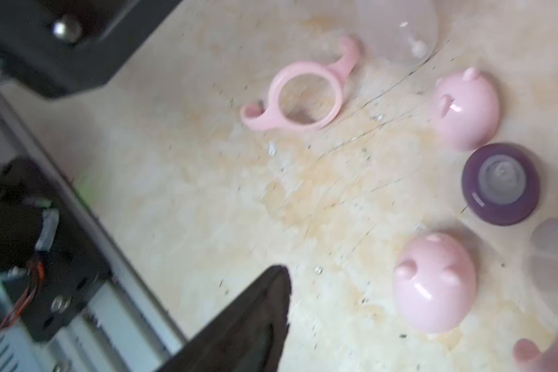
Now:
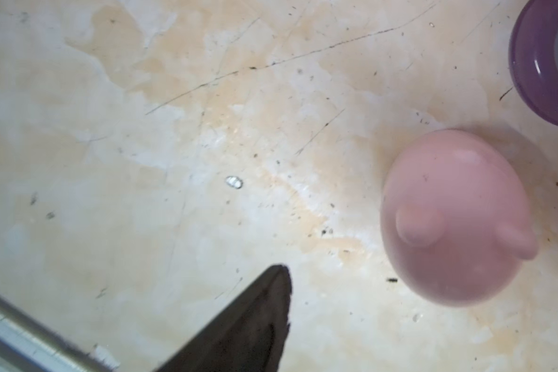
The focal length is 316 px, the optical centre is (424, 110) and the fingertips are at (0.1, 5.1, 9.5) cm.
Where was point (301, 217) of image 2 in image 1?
[351, 291]
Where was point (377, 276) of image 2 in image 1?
[394, 333]
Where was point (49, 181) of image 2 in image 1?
[230, 272]
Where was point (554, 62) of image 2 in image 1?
[479, 186]
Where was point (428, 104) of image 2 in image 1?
[421, 218]
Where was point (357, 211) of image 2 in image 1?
[382, 287]
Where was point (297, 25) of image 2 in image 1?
[355, 181]
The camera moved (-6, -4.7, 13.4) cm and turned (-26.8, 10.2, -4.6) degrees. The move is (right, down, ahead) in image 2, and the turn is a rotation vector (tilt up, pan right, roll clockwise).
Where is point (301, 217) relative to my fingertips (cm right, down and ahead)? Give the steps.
In image 1: (351, 291)
Lens distortion: small, but non-square pixels can throw off triangulation
Depth by eye ≈ 15.8 cm
Right of the camera ≈ -6.2 cm
Down from the camera ≈ 5.0 cm
Offset = (right, down, depth) - fingertips = (-6.2, 5.0, 15.8) - (0.1, 5.1, 9.5) = (-6.3, -0.1, 6.3) cm
If I closed now, would that point be between the fingertips? no
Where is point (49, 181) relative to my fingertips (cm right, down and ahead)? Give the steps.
In image 1: (230, 272)
Lens distortion: small
With the camera's turn undone = (230, 272) rotated by (26.8, -10.2, 4.6) degrees = (163, 103)
Parallax in x = 163 - 49 = 114 px
Pixels from centre = 163 - 424 = -261 px
Depth = (focal length · move right - pixels from centre · move ahead) / parallax = (316 · (-6) - (-261) · 13.4) / 114 = (-1896 - (-3497.4)) / 114 = 1601.4 / 114 = 14.0 cm
Right of the camera ≈ -16.7 cm
Down from the camera ≈ 2.9 cm
Offset = (right, down, depth) - fingertips = (-16.7, 2.9, 14.0) - (0.1, 5.1, 9.5) = (-16.8, -2.2, 4.5) cm
If I closed now, would that point be between the fingertips? no
